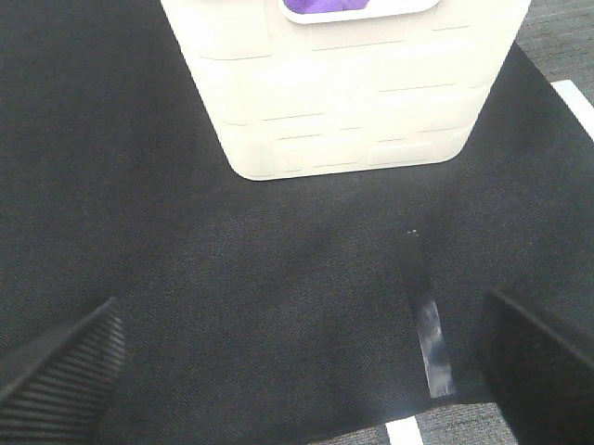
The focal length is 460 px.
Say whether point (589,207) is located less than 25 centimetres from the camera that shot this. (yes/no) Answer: No
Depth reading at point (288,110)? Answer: 30.7 centimetres.
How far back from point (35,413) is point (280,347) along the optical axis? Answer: 22.3 centimetres farther.
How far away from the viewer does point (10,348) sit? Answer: About 30.2 centimetres.
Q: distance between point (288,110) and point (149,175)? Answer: Looks like 14.4 centimetres.
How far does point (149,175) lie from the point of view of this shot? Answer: Around 38.4 centimetres.
